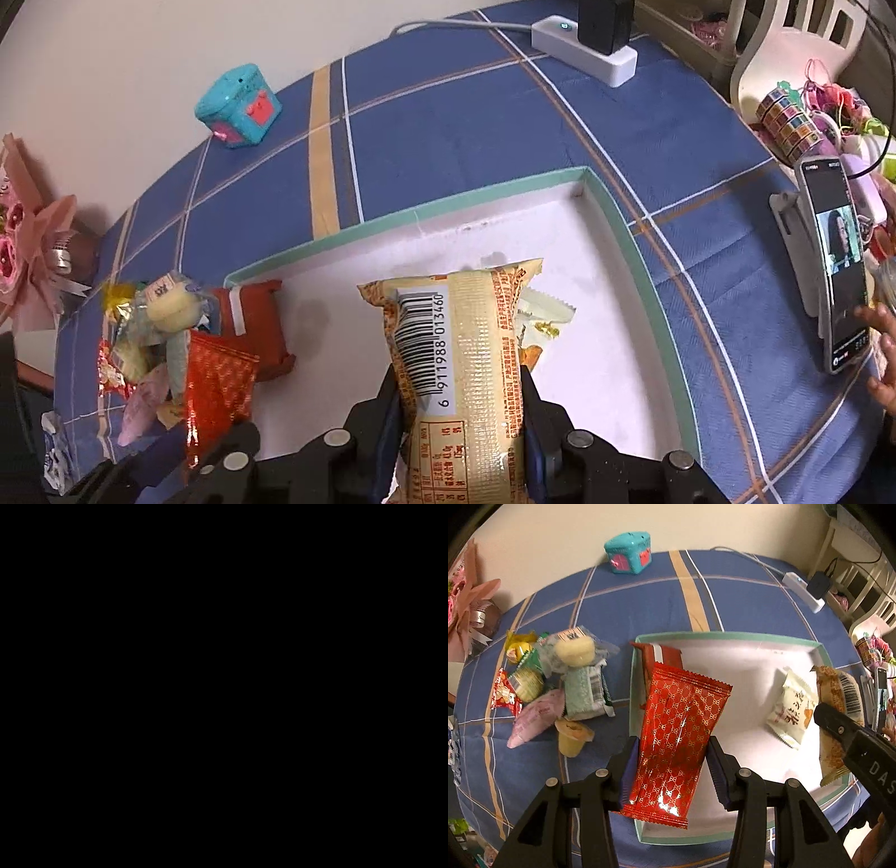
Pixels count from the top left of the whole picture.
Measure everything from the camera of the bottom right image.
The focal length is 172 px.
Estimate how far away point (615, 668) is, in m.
0.21
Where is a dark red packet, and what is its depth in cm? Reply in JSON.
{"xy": [656, 655], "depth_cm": 17.3}
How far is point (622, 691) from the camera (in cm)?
20.4
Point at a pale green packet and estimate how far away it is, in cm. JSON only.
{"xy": [791, 708], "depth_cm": 16.7}
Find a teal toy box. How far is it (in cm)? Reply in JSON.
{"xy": [628, 556], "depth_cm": 23.9}
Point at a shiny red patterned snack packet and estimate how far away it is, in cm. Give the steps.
Position in the image: (680, 728)
Edge pixels: (640, 735), (704, 756)
Size in pixels = sqrt((704 - 640)^2 + (756 - 735)^2) = 67 px
Actual size: about 4.4 cm
Depth = focal length * actual size / size in pixels = 172 * 4.4 / 67 = 11.3 cm
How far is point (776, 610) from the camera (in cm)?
24.7
